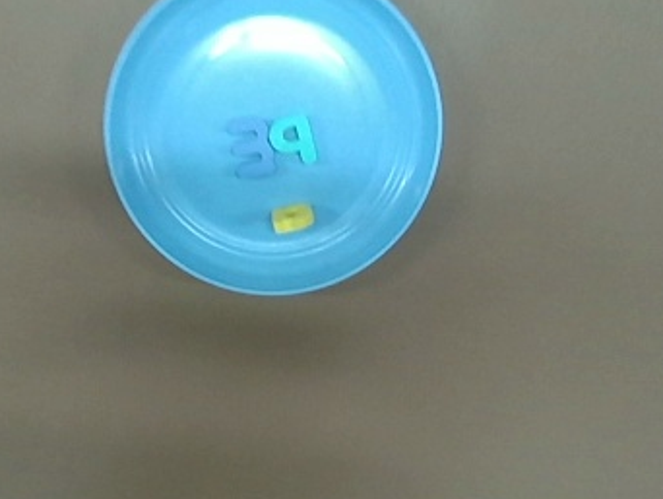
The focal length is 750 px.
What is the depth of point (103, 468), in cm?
52.9
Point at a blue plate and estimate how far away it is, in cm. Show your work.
Location: (276, 109)
Opposite edges: (105, 125), (441, 125)
Size in the image = 441 - 105 = 336 px
True size ≈ 19.7 cm
Depth = focal length · true size / size in the image = 750 · 19.7 / 336 = 44.0 cm
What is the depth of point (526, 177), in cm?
46.8
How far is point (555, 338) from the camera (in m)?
0.49
